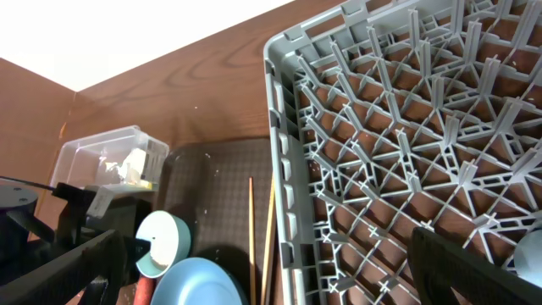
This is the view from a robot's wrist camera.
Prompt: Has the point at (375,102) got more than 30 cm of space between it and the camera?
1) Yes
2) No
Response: 1

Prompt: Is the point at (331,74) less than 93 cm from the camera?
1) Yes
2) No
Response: 1

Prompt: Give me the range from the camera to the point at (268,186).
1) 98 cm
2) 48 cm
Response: 2

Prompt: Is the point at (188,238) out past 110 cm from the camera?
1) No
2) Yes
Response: 1

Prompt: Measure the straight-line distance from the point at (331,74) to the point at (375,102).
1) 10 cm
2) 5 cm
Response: 1

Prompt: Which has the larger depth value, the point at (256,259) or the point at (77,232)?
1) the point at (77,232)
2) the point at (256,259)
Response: 2

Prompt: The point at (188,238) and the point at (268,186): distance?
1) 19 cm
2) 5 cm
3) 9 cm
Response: 1

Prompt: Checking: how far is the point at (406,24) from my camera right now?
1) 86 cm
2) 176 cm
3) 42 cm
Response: 3

